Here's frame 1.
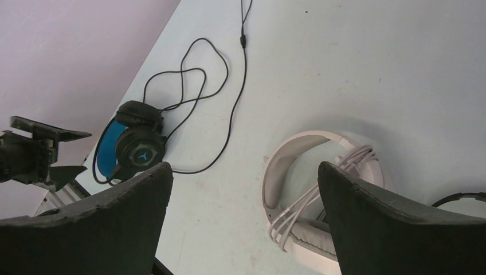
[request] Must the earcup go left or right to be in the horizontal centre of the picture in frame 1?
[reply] Right
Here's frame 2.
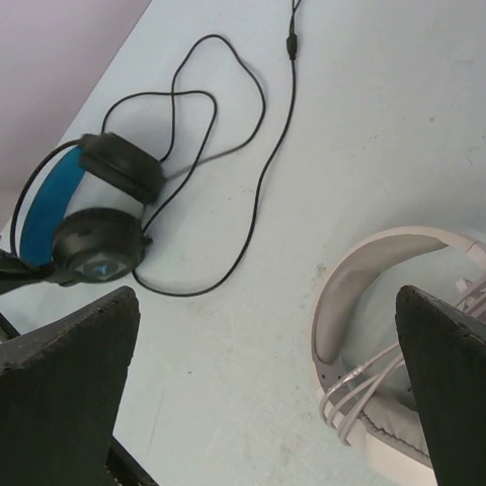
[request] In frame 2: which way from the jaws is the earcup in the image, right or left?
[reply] Left
